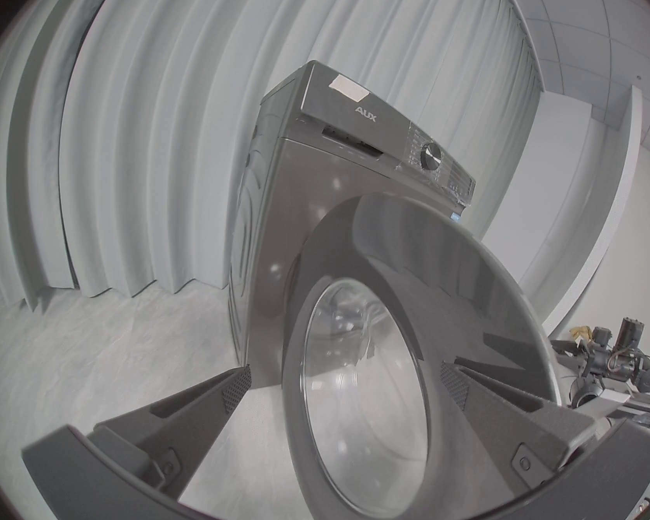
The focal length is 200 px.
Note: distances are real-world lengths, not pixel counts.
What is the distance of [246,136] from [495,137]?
2.02 metres

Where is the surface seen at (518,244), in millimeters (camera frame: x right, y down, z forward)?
(2357, -211, 1825)

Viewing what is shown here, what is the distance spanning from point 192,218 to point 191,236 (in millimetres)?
82

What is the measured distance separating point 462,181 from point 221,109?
0.81 meters

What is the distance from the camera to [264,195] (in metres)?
0.31

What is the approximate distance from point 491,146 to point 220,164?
208.2 cm

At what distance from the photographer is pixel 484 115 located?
1.07 metres

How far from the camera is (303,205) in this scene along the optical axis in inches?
12.96

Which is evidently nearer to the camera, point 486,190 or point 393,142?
point 393,142

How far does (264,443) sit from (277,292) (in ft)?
1.56

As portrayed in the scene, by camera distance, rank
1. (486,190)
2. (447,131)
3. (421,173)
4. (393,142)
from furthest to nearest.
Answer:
(486,190), (447,131), (421,173), (393,142)

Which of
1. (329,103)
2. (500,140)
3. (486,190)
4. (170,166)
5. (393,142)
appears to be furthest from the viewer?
(486,190)

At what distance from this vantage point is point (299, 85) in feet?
0.76

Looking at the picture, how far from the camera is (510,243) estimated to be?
6.266 feet

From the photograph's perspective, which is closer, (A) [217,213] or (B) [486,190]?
(A) [217,213]

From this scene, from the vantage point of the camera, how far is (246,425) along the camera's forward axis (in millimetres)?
479

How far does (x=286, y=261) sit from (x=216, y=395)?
31.1cm

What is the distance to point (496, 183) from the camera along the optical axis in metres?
1.65

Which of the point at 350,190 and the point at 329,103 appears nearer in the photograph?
the point at 329,103

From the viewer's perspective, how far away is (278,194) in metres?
0.30

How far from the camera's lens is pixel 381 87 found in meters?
0.74

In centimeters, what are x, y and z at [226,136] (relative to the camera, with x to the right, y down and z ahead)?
(-35.6, -44.0, 62.2)

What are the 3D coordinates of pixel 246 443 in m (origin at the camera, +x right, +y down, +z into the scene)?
(-0.235, 0.521, 0.431)
